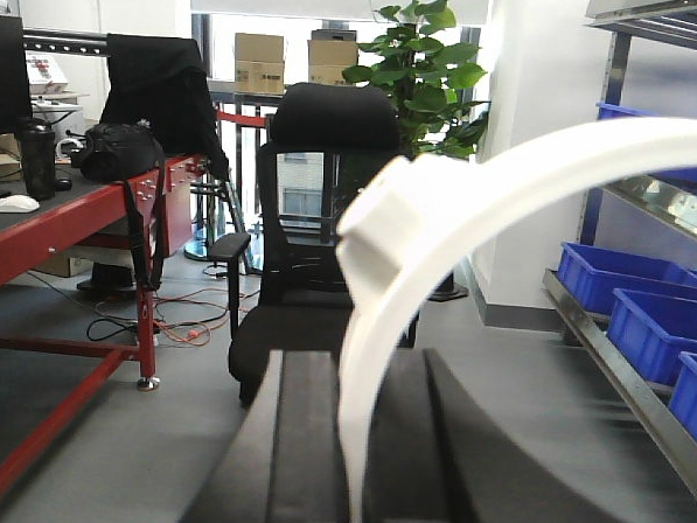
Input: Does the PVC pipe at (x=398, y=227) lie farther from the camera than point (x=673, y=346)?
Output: No
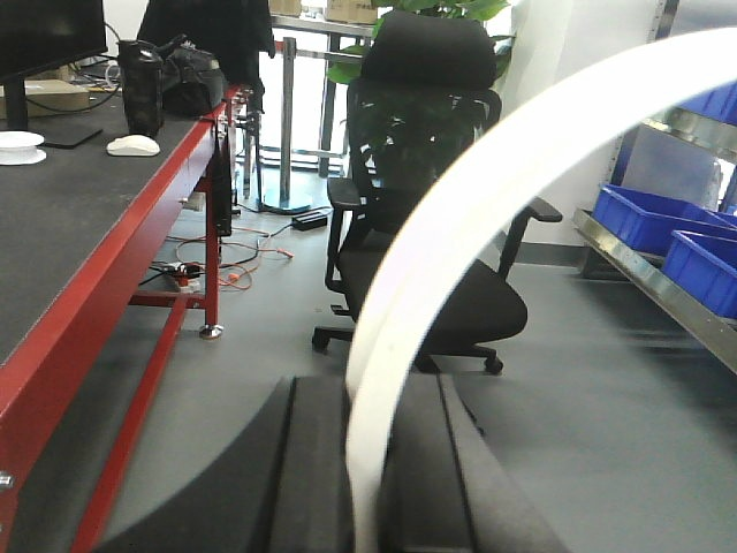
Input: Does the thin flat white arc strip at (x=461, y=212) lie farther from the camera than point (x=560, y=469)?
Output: No
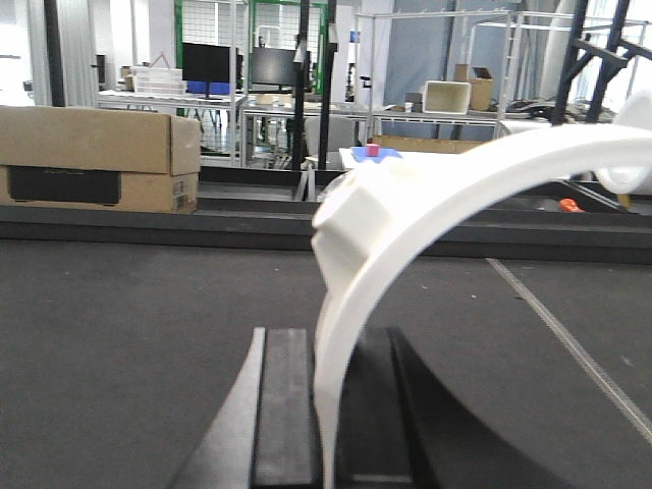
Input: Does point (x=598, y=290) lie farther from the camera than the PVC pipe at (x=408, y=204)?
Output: Yes
